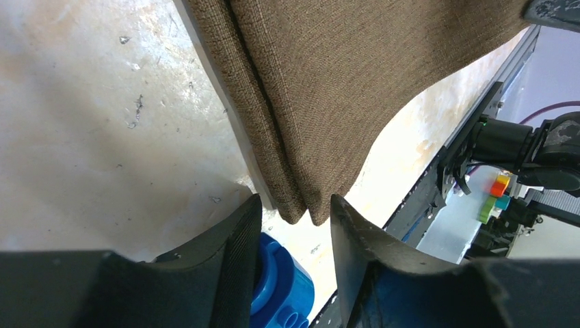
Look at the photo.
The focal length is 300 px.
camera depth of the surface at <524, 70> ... 54.9 cm
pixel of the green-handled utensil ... not in the image
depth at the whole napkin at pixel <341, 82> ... 16.1 cm
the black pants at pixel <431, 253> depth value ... not in this picture
